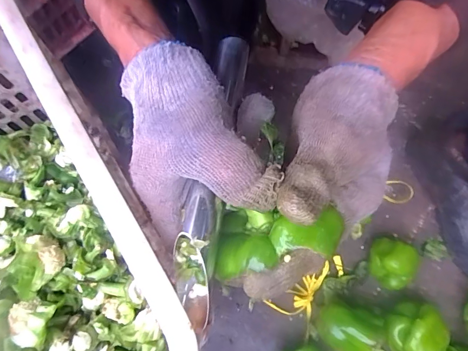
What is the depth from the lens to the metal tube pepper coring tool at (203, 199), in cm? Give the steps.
Edge pixels: (233, 37), (190, 320)
Physical span across the line of sight ≈ 18.5 cm
Apparent span = √((233 - 190)² + (320 - 37)²) = 286 px
Focal length ≈ 370 px
Distance = focal length × physical span / apparent span = 370 × 18.5 / 286 = 23.9 cm
